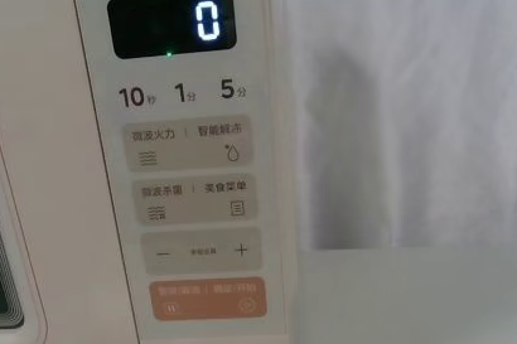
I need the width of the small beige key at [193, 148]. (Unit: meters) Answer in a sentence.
The width of the small beige key at [193, 148] is 0.023 meters.

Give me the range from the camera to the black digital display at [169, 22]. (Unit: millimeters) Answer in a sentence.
The distance from the camera to the black digital display at [169, 22] is 205 millimeters.

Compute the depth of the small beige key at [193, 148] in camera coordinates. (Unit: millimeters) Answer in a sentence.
In camera coordinates, the small beige key at [193, 148] has a depth of 224 millimeters.

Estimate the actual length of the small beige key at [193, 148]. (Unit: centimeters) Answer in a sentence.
The overall length of the small beige key at [193, 148] works out to 5.7 centimeters.

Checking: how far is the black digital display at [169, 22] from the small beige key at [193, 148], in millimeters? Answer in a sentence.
The black digital display at [169, 22] and the small beige key at [193, 148] are 53 millimeters apart.

